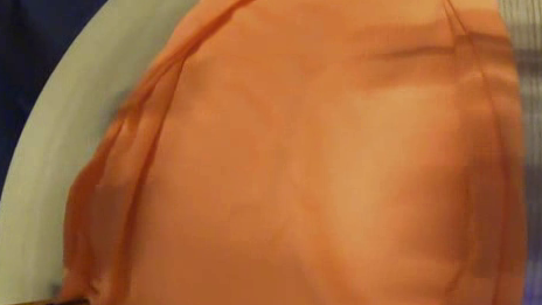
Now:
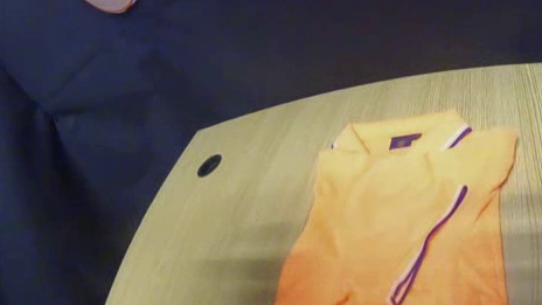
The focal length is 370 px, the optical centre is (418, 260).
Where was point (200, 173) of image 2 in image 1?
out of view
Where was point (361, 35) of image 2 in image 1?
out of view
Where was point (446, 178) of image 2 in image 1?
out of view
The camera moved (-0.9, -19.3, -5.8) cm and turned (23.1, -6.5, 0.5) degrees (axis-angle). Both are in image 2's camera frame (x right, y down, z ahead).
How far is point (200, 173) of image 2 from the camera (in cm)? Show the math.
Match in image 1: out of view, so can't triangulate
Depth ≈ 58.3 cm
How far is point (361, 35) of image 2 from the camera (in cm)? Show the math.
Match in image 1: out of view, so can't triangulate
Depth ≈ 45.0 cm
